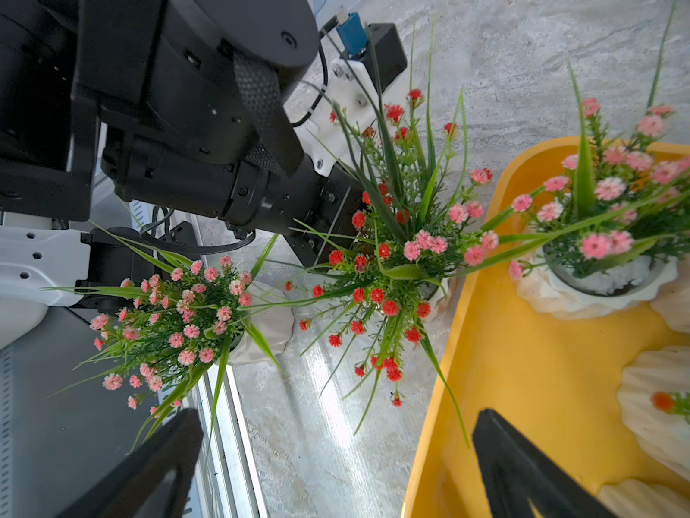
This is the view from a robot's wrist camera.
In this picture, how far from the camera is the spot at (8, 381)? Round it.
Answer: 51 cm
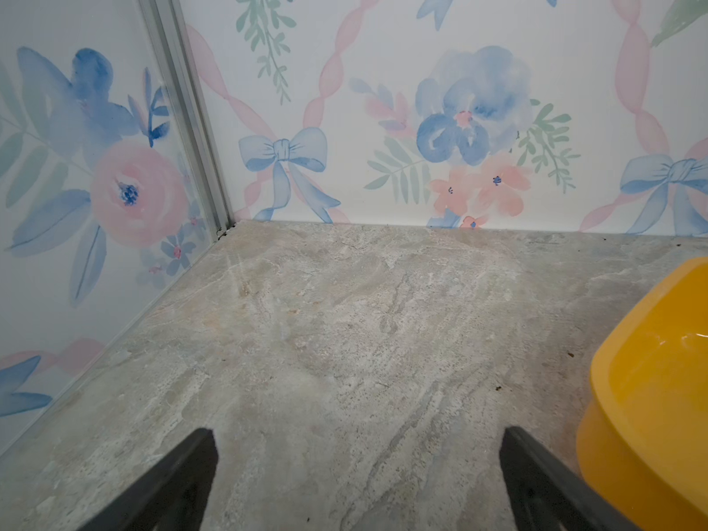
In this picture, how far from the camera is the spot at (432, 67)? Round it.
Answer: 39 cm
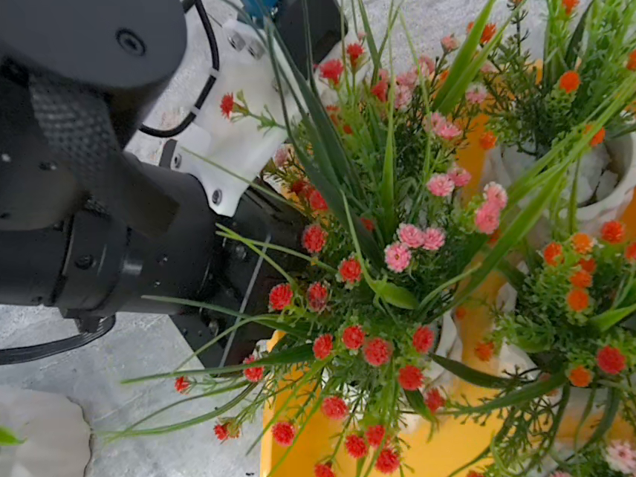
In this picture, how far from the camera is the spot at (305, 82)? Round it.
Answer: 20 cm
